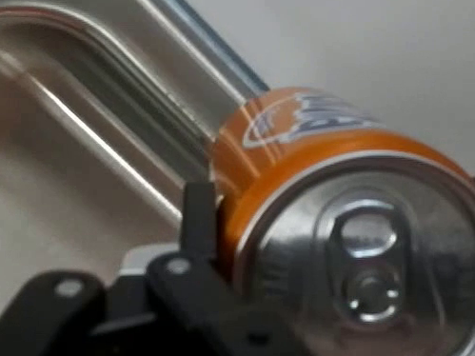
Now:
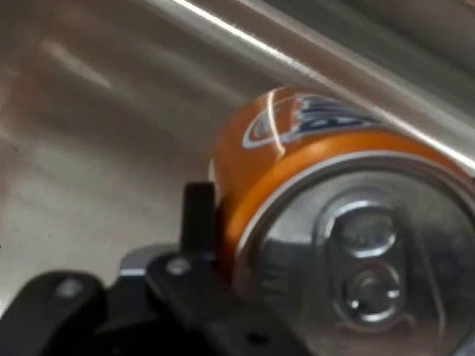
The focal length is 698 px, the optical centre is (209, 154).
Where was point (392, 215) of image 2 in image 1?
moved
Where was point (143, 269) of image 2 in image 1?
on the gripper
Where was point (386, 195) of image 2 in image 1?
moved
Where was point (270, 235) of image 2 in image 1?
moved
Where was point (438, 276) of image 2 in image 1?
moved
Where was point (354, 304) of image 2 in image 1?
moved
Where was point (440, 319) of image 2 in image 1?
moved
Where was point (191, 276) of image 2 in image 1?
on the gripper
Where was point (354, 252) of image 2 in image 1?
moved
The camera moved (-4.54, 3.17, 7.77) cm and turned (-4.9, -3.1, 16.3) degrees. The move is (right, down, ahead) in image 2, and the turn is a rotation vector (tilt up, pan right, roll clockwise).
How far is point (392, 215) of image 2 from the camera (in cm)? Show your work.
Same point in image 1: it moved, so can't triangulate
Estimated depth: about 14.1 cm
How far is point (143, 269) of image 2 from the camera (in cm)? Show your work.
Same point in image 1: it moves with the camera, so can't triangulate
Estimated depth: about 13.0 cm
